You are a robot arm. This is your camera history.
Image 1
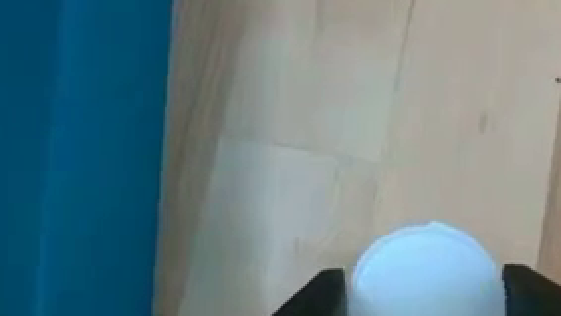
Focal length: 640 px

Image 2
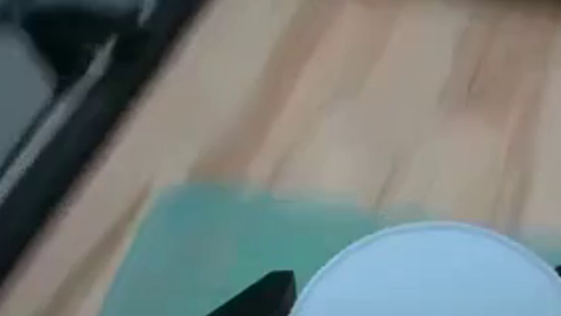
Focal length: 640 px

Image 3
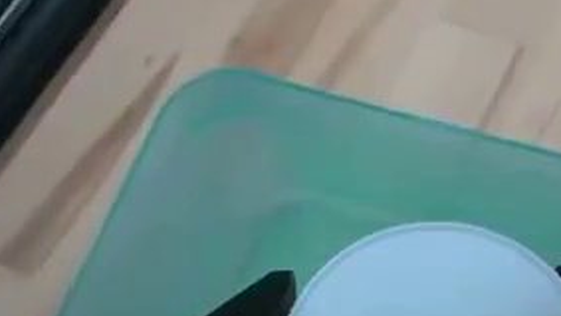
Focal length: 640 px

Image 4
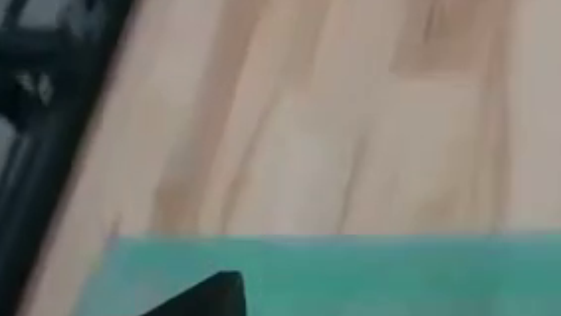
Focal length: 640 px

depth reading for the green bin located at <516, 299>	244 mm
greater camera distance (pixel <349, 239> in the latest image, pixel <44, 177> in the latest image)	pixel <44, 177> in the latest image
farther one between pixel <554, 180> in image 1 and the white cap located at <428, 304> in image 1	pixel <554, 180> in image 1
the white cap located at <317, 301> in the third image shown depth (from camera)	93 mm
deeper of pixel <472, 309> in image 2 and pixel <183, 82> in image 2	pixel <183, 82> in image 2
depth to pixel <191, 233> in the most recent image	332 mm
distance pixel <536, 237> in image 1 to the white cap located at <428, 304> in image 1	78 mm
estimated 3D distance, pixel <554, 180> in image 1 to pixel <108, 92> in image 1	113 mm
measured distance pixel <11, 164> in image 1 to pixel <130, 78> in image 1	58 mm
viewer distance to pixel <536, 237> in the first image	163 mm
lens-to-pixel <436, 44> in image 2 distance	399 mm
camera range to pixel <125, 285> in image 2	345 mm
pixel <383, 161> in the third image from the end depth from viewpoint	354 mm
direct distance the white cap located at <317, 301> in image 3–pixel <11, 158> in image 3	220 mm
